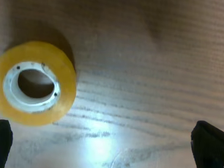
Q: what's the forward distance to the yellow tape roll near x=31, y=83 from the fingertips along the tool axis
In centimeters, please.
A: Around 4.8 centimeters forward.
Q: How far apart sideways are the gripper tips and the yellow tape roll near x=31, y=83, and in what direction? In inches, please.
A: Approximately 1.9 inches to the left.
